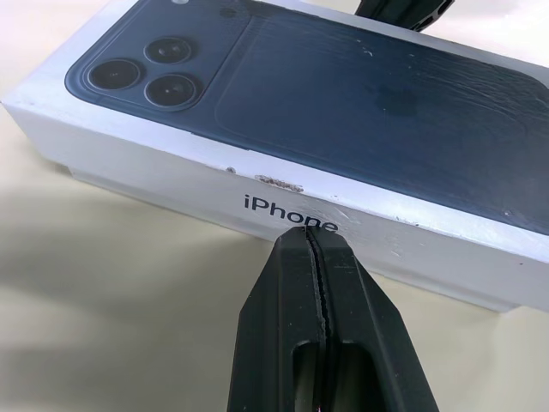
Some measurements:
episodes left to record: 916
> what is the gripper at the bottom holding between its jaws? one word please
nothing
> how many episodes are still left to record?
916 episodes
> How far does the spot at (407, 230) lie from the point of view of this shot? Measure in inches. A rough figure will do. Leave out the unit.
4
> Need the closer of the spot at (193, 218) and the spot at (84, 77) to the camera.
spot at (84, 77)
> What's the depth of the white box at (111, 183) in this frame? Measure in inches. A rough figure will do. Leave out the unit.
5
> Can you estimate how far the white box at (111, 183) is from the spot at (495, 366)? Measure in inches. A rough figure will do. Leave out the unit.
6
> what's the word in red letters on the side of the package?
it says iphone, but in dark letters
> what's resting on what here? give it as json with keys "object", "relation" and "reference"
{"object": "white box", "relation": "on", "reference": "pale surface"}
